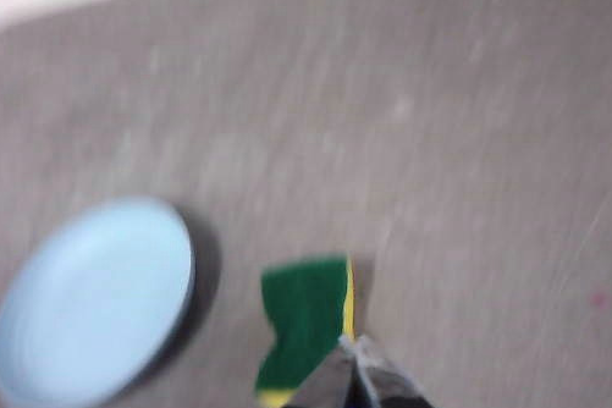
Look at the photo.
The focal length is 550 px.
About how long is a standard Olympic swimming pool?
50 metres

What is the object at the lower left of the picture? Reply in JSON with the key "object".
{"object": "plate"}

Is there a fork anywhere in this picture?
No, there is no fork in the picture.

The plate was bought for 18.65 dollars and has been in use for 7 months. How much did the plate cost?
The plate cost 18.65 dollars.

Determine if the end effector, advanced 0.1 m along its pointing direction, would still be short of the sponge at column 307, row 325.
Yes.

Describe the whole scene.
A blurry view looks down on a greyish-brown surface holding a pale blue plate and a green and yellow sponge. The tip of a gripper reaches in from the bottom edge, right by the sponge. The rest of the surface is mostly empty.

